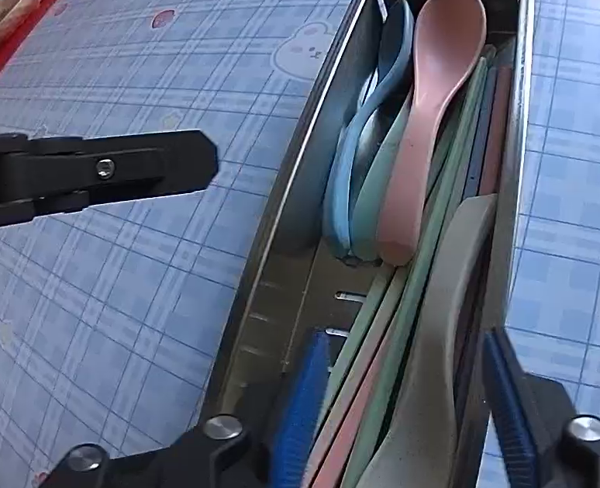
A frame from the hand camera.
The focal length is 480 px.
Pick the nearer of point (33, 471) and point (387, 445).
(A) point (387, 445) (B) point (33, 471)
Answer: (A)
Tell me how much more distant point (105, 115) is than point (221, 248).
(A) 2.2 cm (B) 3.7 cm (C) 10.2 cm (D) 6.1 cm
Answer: (C)
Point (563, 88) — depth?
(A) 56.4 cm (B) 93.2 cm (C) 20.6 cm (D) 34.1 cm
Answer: (C)
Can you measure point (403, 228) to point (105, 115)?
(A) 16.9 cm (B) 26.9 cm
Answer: (B)
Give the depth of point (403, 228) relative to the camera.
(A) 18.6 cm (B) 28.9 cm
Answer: (A)
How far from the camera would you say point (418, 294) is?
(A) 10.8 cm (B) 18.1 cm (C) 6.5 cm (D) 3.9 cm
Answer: (B)
